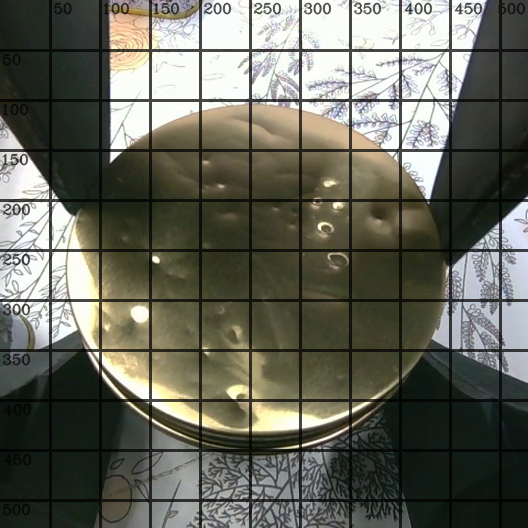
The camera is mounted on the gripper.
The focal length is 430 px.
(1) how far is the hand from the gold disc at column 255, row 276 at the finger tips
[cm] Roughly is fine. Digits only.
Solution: 6
